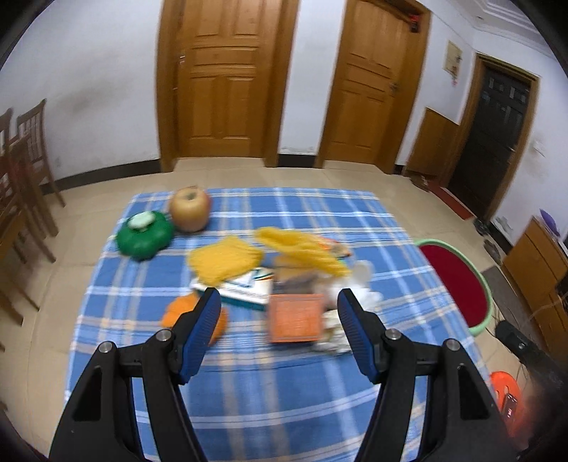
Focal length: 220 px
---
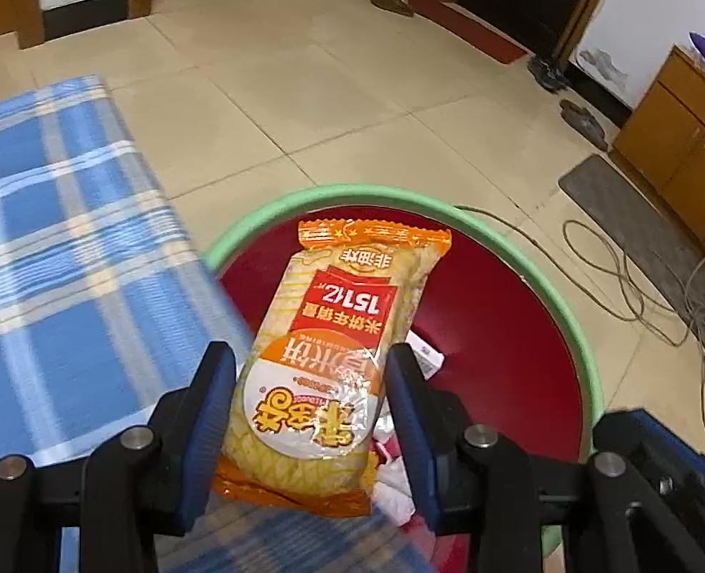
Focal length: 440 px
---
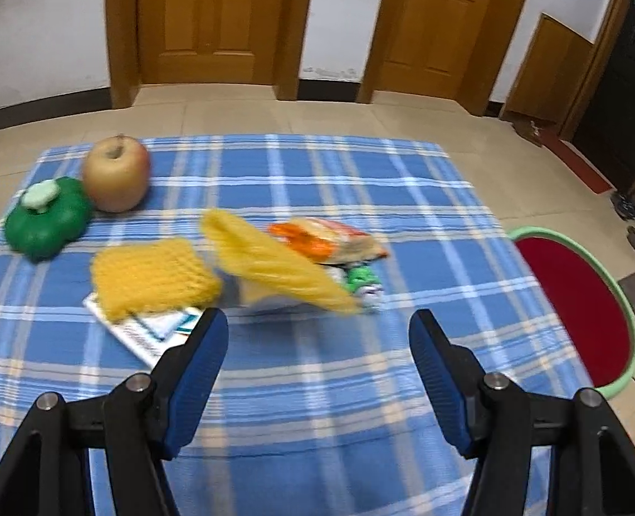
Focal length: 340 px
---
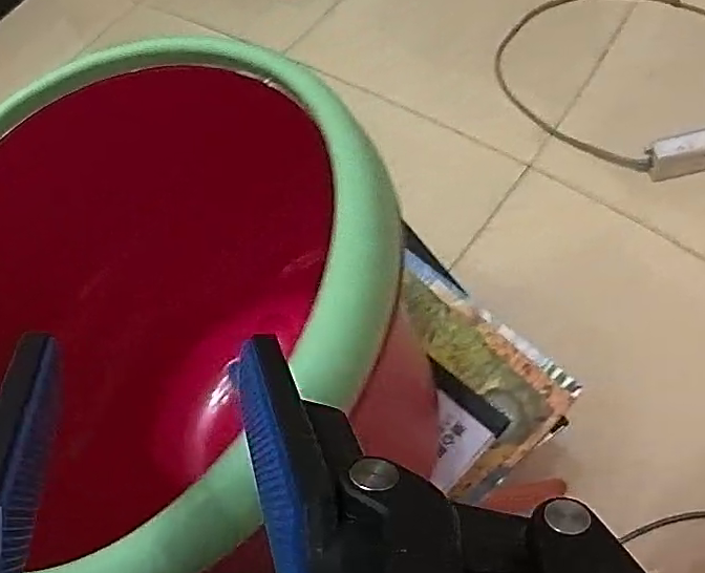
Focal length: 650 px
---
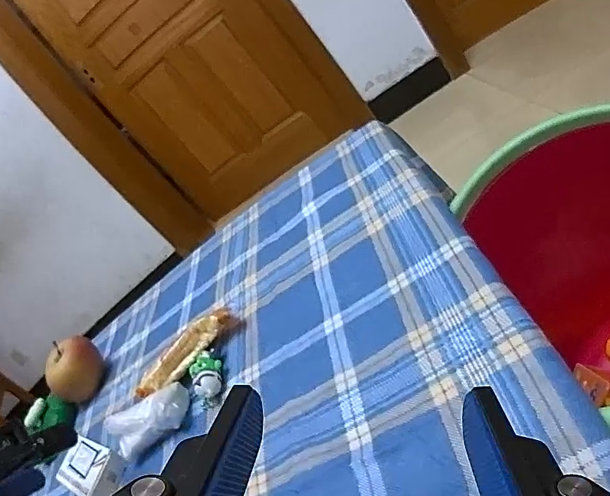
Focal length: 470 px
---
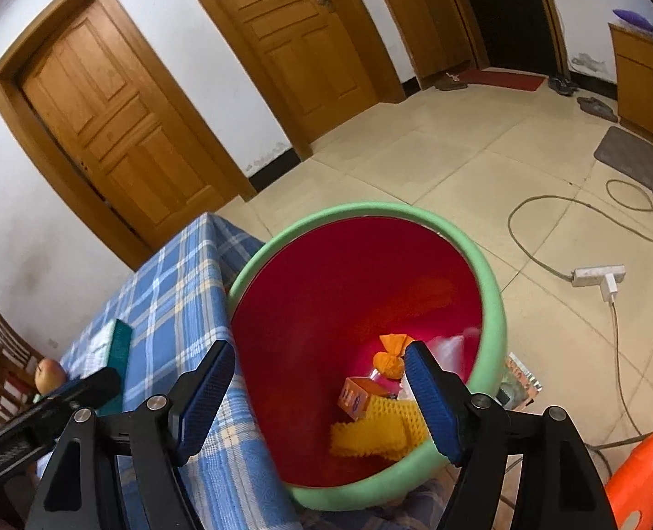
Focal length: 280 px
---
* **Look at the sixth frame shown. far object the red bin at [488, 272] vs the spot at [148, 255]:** The spot at [148, 255]
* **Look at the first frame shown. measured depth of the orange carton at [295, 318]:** 7.2 in
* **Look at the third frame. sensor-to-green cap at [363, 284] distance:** 9.9 in
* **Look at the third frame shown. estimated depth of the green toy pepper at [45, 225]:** 8.7 in
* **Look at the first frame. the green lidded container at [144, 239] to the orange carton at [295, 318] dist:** 8.9 in
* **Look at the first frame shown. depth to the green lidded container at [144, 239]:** 10.2 in
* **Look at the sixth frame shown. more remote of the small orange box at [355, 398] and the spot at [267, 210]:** The spot at [267, 210]
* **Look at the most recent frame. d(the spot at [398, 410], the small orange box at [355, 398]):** 2.5 in
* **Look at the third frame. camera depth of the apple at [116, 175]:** 9.6 in
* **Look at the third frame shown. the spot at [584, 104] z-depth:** 77.1 in
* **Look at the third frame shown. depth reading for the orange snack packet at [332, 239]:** 8.9 in
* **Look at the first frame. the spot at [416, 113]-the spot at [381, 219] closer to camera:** The spot at [381, 219]
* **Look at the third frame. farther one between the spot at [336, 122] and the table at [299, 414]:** The spot at [336, 122]
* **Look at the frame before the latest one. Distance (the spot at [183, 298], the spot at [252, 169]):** 67.3 in
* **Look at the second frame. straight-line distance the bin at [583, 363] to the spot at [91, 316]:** 10.3 in
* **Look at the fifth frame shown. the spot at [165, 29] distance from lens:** 69.2 in
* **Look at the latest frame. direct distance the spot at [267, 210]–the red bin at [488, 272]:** 58.4 in
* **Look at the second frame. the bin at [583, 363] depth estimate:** 9.4 in
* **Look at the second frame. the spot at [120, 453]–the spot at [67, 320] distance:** 4.8 in
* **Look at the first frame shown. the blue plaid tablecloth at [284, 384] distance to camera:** 6.9 in
